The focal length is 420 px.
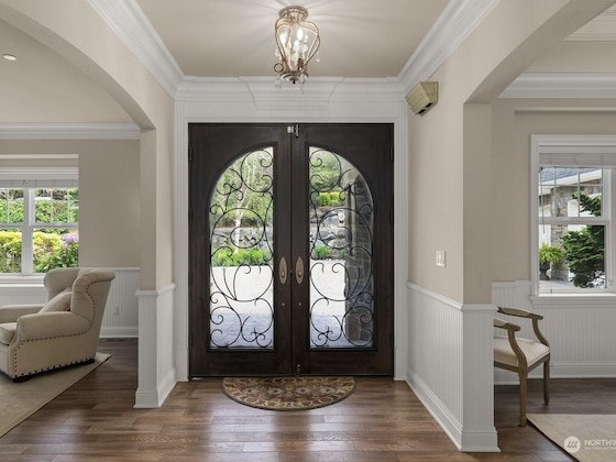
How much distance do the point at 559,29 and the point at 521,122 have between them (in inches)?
86.5

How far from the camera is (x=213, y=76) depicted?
375 centimetres

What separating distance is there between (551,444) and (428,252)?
1500 millimetres

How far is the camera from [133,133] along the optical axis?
5.35 m

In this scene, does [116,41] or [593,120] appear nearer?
[116,41]

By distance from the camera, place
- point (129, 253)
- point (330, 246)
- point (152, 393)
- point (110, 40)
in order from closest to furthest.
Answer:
point (110, 40)
point (152, 393)
point (330, 246)
point (129, 253)

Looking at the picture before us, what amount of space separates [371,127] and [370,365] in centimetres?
225

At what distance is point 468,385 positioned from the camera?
2734 millimetres

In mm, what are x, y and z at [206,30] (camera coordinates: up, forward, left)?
(1383, 2868, 702)

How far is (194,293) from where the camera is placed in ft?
12.8

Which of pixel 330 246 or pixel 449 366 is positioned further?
pixel 330 246

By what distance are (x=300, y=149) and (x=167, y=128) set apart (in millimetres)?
1216

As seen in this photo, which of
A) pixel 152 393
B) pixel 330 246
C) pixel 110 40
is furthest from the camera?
pixel 330 246

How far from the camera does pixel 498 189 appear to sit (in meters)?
3.88

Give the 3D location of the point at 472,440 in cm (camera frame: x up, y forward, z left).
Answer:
(-133, 271, -104)

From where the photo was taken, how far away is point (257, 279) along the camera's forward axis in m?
3.95

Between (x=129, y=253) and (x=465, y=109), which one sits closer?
(x=465, y=109)

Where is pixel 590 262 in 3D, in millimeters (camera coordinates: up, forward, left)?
(-309, 4252, -2783)

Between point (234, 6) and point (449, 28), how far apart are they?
1401mm

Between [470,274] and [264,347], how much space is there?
2.07 metres

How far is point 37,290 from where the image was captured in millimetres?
5461

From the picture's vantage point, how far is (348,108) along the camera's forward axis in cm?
394

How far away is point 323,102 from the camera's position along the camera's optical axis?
392 cm
